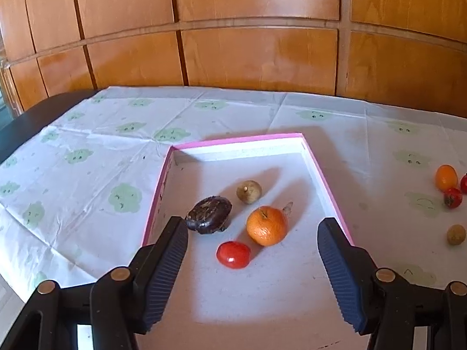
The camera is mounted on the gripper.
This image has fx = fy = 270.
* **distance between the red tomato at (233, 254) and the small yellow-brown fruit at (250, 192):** 8.1cm
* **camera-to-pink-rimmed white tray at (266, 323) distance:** 18.6cm
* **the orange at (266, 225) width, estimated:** 3.8cm
